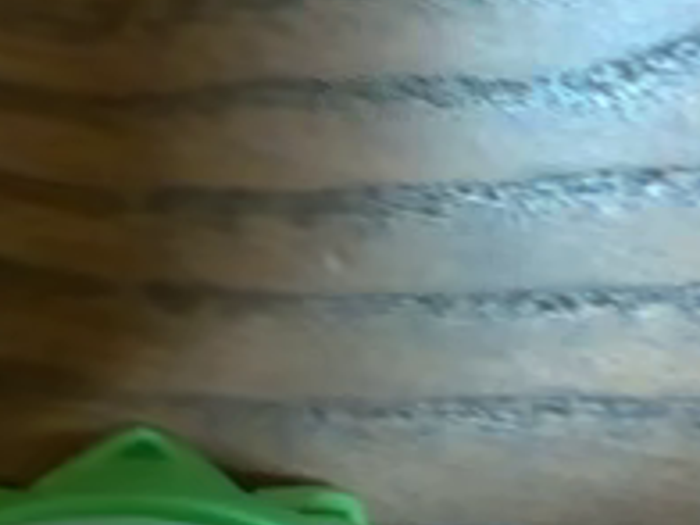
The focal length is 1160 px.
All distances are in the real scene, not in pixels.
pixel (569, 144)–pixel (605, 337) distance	1.5 centimeters
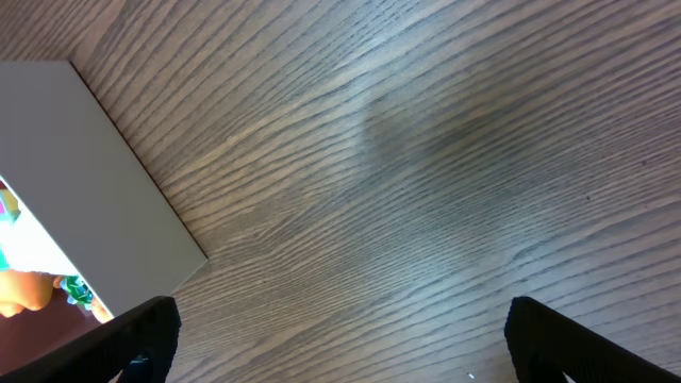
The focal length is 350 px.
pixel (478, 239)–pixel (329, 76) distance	14.8 centimeters
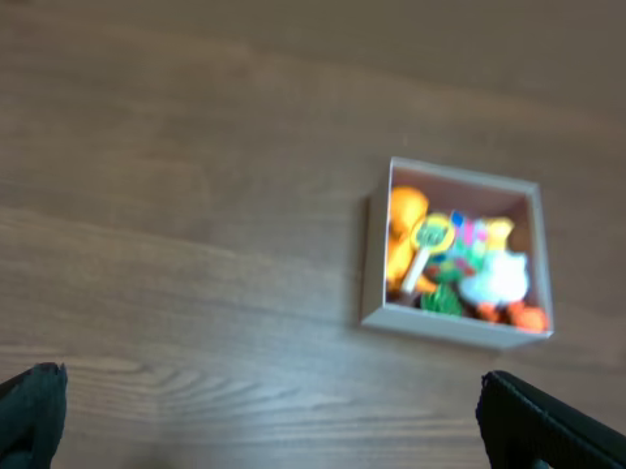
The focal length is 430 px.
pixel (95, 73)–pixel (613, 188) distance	83.1 centimeters
